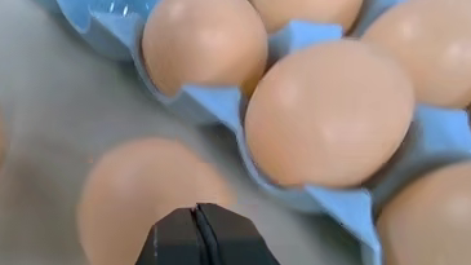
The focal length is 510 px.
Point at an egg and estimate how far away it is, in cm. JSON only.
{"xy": [328, 115], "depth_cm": 12.9}
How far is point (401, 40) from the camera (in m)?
0.157
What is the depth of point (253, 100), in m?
0.141
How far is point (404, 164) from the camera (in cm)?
14.2
